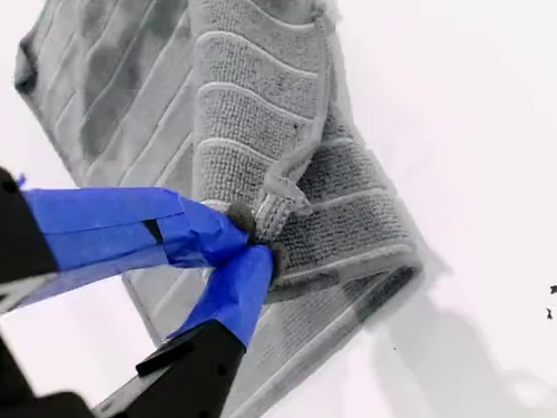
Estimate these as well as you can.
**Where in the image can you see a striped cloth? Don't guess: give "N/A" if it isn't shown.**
(255,75)

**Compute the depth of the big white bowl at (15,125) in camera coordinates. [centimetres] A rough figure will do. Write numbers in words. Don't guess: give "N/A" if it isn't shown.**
N/A

